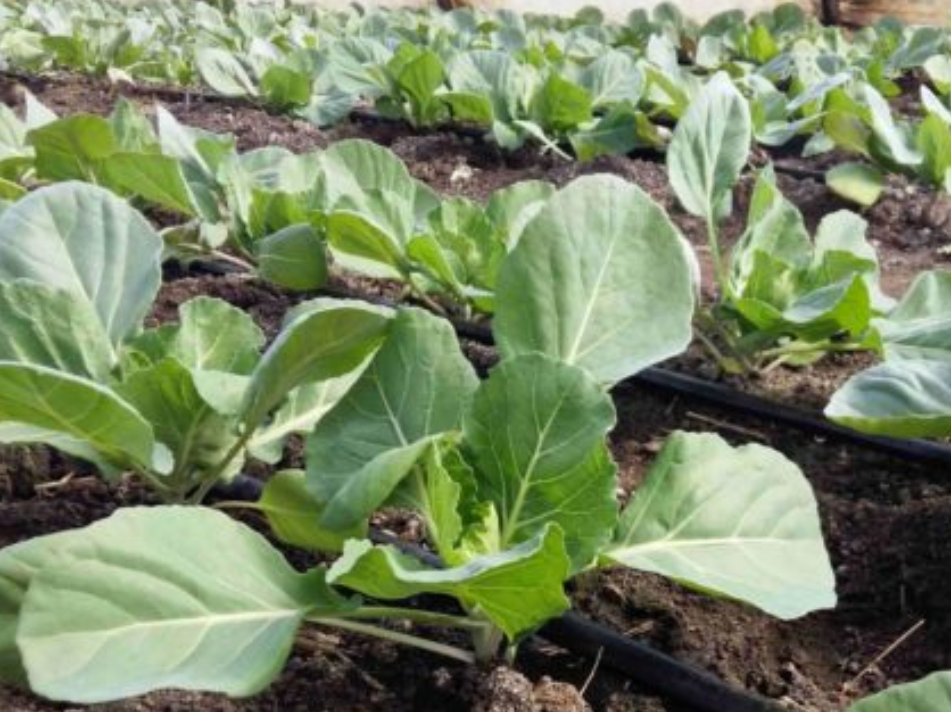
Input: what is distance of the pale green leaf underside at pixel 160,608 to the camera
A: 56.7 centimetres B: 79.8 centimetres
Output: A: 56.7 centimetres
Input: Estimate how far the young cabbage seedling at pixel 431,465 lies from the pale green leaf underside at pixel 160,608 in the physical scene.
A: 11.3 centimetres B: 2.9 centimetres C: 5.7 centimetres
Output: A: 11.3 centimetres
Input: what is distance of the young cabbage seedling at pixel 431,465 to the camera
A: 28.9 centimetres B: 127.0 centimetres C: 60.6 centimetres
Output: C: 60.6 centimetres
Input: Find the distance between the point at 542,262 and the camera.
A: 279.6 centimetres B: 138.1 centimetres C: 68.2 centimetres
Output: C: 68.2 centimetres
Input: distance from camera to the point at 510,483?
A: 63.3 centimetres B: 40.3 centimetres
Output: A: 63.3 centimetres
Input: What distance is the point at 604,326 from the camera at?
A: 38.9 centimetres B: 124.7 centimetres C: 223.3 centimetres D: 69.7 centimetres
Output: D: 69.7 centimetres
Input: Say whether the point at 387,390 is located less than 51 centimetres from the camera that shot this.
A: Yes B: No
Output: B: No
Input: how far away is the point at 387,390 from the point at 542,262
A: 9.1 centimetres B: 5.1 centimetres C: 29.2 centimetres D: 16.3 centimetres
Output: A: 9.1 centimetres
